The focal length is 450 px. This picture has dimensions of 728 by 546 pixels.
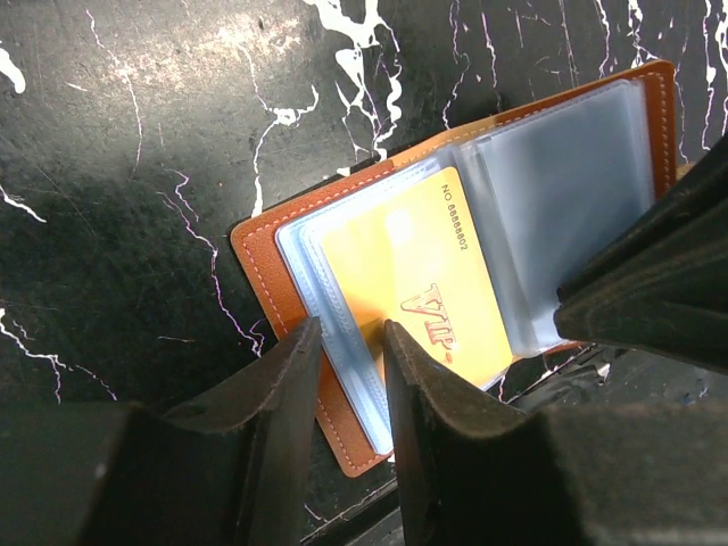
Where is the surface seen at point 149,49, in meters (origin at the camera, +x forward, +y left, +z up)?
(0.116, 0.054, 0.060)

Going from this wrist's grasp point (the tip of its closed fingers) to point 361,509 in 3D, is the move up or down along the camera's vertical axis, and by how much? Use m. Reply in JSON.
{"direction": "down", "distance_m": 0.079}

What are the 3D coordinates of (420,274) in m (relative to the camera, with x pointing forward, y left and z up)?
(0.154, -0.022, 0.001)

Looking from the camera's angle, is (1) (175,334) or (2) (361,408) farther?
(2) (361,408)

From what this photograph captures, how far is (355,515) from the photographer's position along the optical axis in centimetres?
18.5

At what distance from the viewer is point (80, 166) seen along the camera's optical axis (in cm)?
11.6

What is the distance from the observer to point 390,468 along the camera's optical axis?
18.5 centimetres

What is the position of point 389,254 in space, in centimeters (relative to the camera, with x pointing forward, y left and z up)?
(14.8, -1.1, 0.7)

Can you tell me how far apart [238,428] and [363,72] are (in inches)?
4.74

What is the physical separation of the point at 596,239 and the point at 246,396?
0.142 metres

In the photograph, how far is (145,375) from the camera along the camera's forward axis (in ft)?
0.442

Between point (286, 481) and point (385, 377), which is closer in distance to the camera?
point (286, 481)

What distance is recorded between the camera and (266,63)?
129 millimetres

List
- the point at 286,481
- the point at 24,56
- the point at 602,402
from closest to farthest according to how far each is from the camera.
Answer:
the point at 286,481, the point at 24,56, the point at 602,402

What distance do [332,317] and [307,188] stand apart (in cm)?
4.3

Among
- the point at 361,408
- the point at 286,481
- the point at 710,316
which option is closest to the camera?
the point at 286,481

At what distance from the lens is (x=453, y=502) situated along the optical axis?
0.194 ft

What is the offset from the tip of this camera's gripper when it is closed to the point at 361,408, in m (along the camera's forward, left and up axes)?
(0.011, -0.004, -0.030)

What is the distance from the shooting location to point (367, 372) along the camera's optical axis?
15.7 cm

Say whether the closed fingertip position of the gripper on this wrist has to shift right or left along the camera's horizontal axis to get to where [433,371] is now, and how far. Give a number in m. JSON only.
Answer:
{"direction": "right", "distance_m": 0.019}

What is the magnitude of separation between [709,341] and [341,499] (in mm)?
140

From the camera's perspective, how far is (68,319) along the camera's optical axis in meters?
0.123

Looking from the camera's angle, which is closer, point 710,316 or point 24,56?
point 24,56

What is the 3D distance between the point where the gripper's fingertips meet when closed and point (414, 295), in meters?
0.026

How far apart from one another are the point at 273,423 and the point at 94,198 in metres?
0.087

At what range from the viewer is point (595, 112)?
147 millimetres
